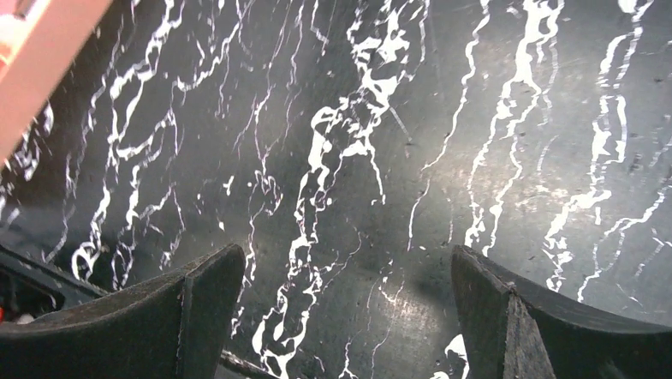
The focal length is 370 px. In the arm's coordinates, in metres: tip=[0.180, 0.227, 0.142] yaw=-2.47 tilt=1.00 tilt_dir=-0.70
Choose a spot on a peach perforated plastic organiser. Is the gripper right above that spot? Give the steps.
Peach perforated plastic organiser: at (44, 38)
Where the gripper would land: (402, 249)
Error right in the picture ≈ -0.322 m
Error up in the picture ≈ 0.194 m
Picture right, in the arm's axes = (cos(yaw), sin(yaw)) = (cos(-2.47), sin(-2.47)) = (-0.783, -0.622)
Picture up, in the arm's axes = (-sin(yaw), cos(yaw)) = (0.622, -0.783)
Move = error right × picture right + error up × picture up = -0.322 × (-0.783, -0.622) + 0.194 × (0.622, -0.783) = (0.373, 0.048) m
New position = tip + move = (0.180, 0.227) + (0.373, 0.048) = (0.553, 0.275) m
Length of the move = √(0.373² + 0.048²) = 0.376 m
Lined up (within 0.02 m)? 0.376 ≥ 0.02, so no
